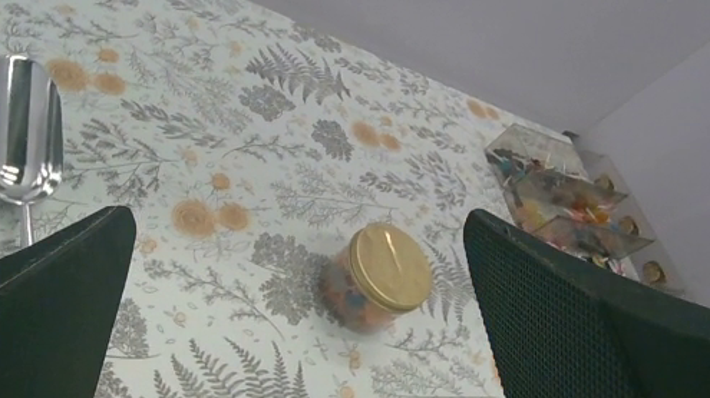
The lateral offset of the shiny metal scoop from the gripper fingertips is 0.20 metres left.
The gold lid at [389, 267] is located 0.36 metres from the end effector's fingertips.
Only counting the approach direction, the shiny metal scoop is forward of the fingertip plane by 0.20 metres.
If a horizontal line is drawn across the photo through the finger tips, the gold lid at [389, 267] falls below it.
